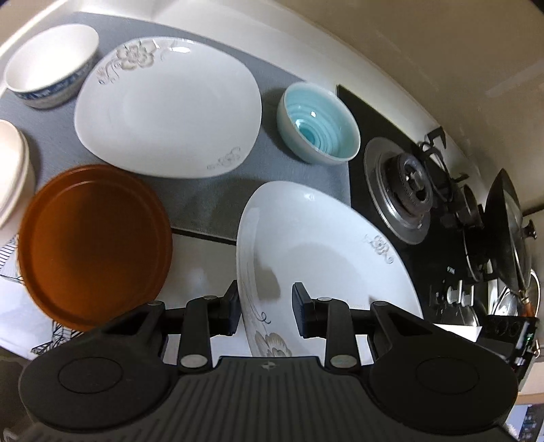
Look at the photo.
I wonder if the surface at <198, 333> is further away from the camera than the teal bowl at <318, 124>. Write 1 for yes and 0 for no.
0
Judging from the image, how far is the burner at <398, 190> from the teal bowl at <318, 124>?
approx. 0.168m
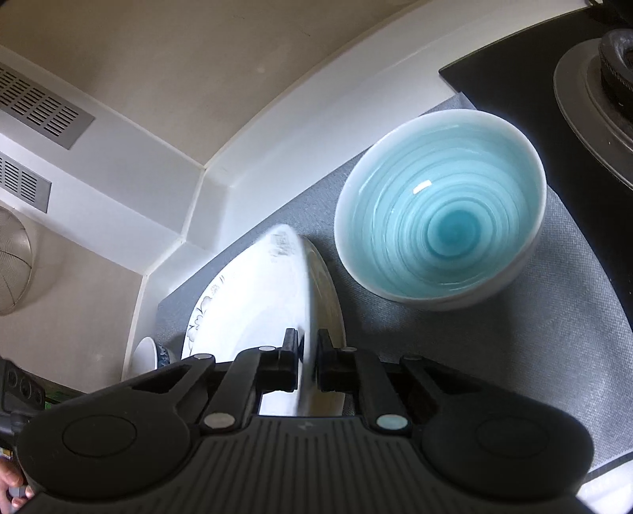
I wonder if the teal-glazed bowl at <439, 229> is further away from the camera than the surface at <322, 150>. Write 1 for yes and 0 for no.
0
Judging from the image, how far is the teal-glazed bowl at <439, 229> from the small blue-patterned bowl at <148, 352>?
approx. 0.313m
